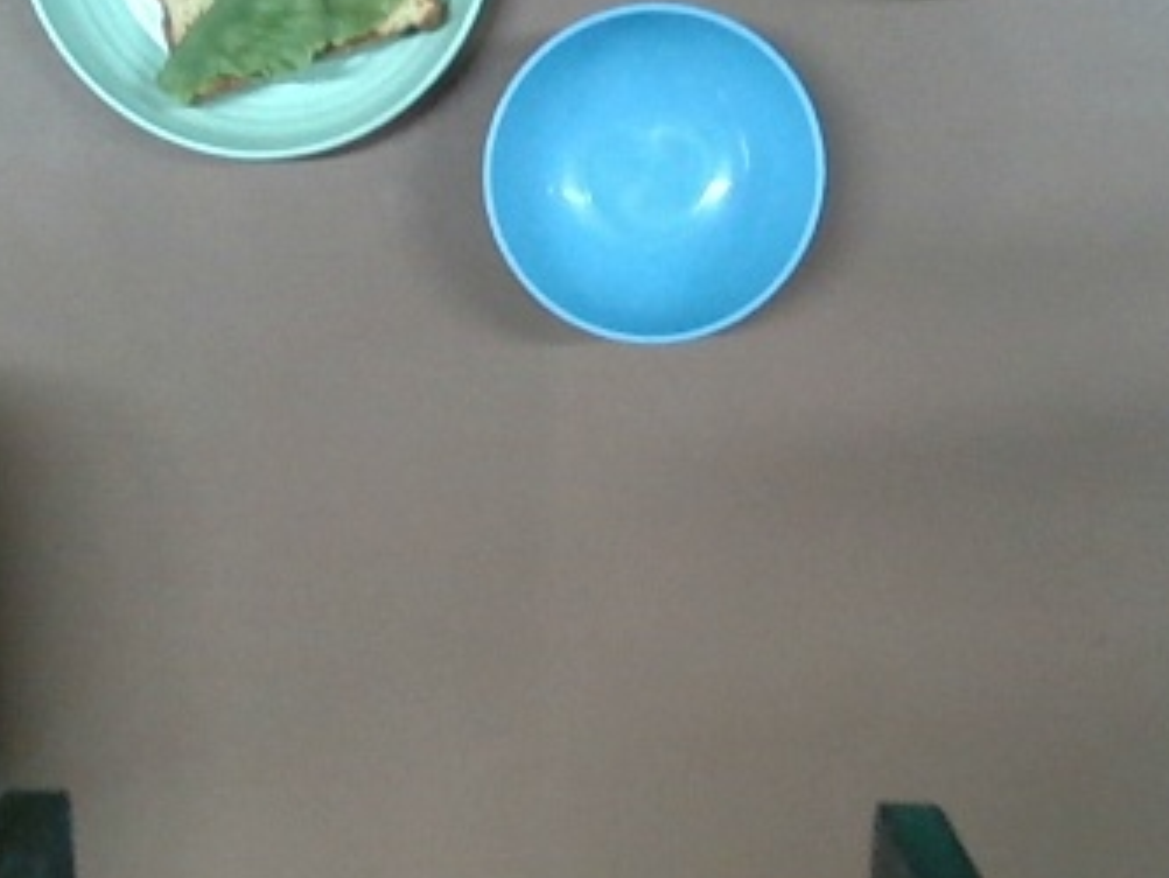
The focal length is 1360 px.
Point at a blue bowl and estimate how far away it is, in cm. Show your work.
Pixel: (656, 173)
Opposite edges: (484, 173), (824, 173)
Size in pixels = 824 - 484 = 340 px
Physical size ~ 13.7 cm
Distance = focal length * physical size / size in pixels = 1360 * 13.7 / 340 = 54.8 cm
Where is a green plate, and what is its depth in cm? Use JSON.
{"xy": [96, 1], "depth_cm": 57.2}
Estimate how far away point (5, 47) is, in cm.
58.9
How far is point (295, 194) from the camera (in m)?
0.601
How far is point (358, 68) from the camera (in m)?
0.585
